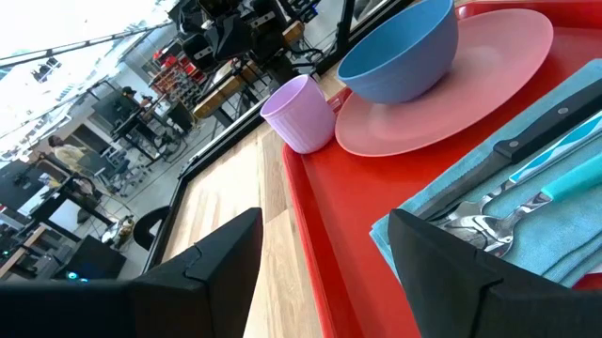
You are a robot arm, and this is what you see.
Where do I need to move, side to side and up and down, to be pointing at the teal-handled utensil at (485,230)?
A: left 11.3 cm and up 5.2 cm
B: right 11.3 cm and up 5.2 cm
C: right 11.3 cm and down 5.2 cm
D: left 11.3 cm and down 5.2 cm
C: right 11.3 cm and down 5.2 cm
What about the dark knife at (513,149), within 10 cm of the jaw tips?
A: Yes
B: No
B: No
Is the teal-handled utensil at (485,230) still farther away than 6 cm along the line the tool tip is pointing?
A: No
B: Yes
B: Yes
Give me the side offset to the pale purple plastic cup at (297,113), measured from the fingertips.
Left 1.9 cm
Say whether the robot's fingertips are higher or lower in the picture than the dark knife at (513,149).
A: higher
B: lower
B: lower
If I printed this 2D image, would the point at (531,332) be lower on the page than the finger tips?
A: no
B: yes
B: yes
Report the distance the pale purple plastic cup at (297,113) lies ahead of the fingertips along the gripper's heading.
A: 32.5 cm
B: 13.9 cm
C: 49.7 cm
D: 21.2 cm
A: 32.5 cm
